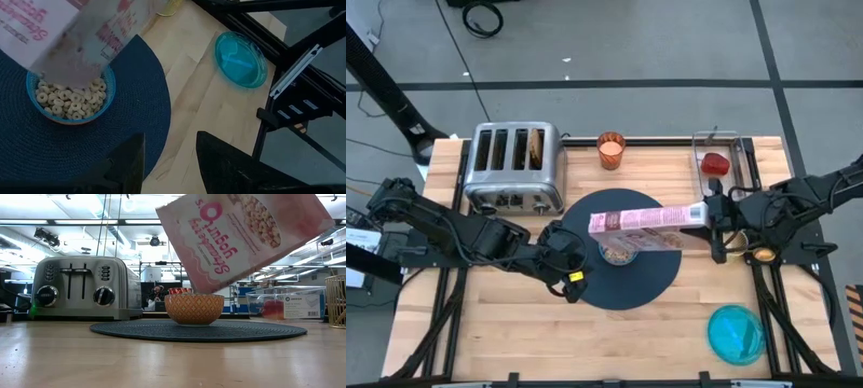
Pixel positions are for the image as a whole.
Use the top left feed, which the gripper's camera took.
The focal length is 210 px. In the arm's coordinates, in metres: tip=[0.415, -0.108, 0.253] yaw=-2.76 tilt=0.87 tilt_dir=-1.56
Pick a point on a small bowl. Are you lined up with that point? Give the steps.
Small bowl: pixel (71, 100)
Where the gripper would land if lowered straight down: (93, 184)
Error right in the image: about -0.053 m
Error up in the image: about 0.105 m
Image right, in the arm's axes = (cos(yaw), sin(yaw)) = (cos(-2.76), sin(-2.76)) = (-0.928, -0.372)
Image up, in the arm's axes = (-sin(yaw), cos(yaw)) = (0.372, -0.928)
Move = error right * image right + error up * image up = -0.053 * (-0.928, -0.372) + 0.105 * (0.372, -0.928) = (0.088, -0.078) m
Target = tip + move = (0.415, -0.108) + (0.088, -0.078) = (0.503, -0.186) m
Length of the move = sqrt(0.088^2 + (-0.078)^2) = 0.118 m
Lined up (within 0.02 m)? 0.118 >= 0.02, so no
